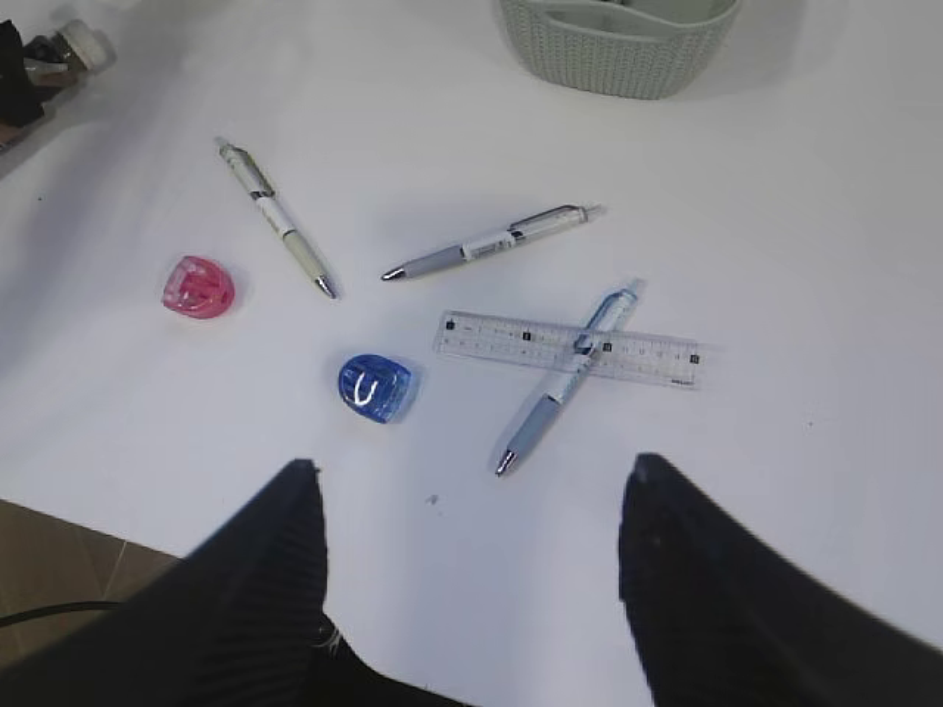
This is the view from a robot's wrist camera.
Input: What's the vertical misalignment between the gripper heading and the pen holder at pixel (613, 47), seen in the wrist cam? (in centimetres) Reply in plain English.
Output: Viewed through the wrist-mounted camera, the pen holder is displaced vertically from the gripper's boresight by 5 centimetres up.
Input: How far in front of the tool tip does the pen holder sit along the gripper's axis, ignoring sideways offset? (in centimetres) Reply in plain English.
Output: Depth-wise, along the approach, the pen holder lies in front of the fingers by 36 centimetres.
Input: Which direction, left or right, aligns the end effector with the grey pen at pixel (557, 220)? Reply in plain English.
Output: To reach the grey pen at pixel (557, 220), the hand has to go right.
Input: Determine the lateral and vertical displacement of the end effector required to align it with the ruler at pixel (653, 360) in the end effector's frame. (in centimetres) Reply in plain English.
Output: To line the gripper up with the ruler at pixel (653, 360) in its own frame, it should move 12 centimetres to the right and 12 centimetres down.
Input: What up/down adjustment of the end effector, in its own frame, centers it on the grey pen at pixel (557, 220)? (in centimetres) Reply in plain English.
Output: The gripper's vertical error to the grey pen at pixel (557, 220), expressed in its own frame, is 6 centimetres down.
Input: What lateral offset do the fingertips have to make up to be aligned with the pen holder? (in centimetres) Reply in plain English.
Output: The arm's lateral step to align the jaws with the pen holder is 9 centimetres to the right.
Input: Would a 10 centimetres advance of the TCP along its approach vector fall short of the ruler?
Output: Yes
